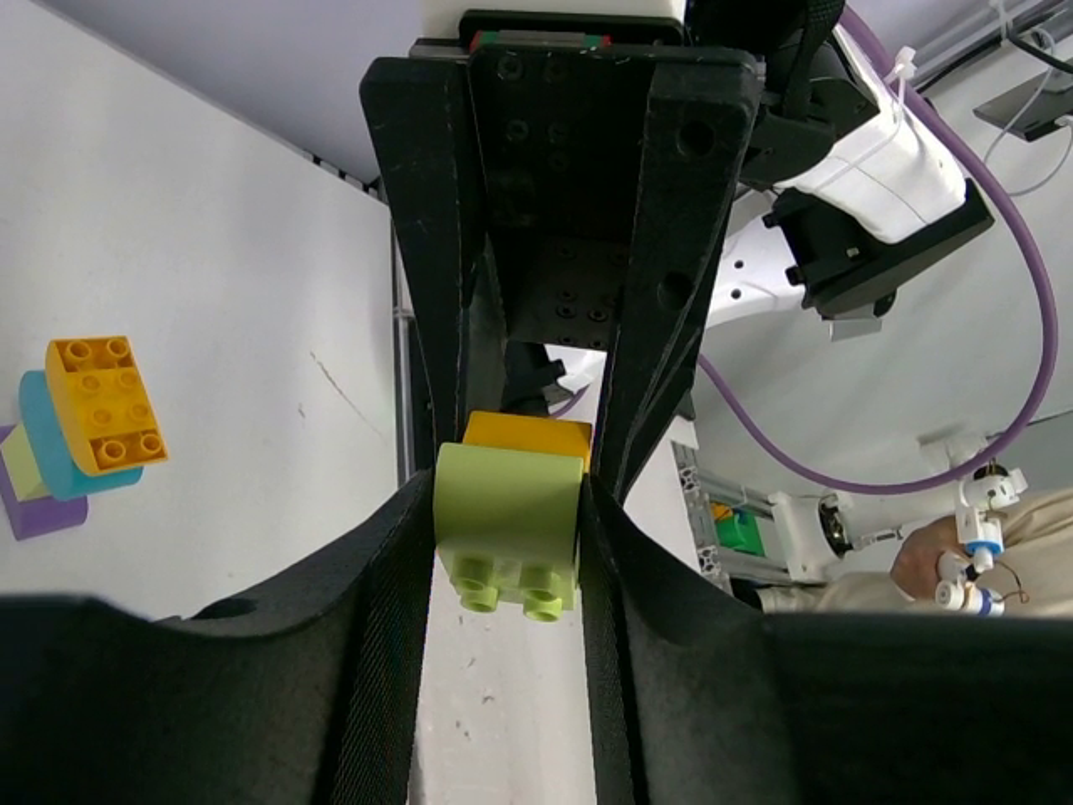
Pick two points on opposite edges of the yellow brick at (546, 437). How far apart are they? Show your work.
Actual size ≈ 2.9 cm
Edge pixels: (469, 421), (589, 446)
Size in the image = sqrt((589 - 469)^2 + (446 - 421)^2) = 123 px
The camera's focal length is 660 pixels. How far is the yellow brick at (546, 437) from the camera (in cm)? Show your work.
Distance = focal length * actual size / size in the image = 660 * 2.9 / 123 = 15.6 cm
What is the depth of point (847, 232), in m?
0.438
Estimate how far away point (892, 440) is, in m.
2.049
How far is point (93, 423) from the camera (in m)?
0.281
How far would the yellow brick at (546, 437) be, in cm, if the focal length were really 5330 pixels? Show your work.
Distance = focal length * actual size / size in the image = 5330 * 2.9 / 123 = 125.7 cm
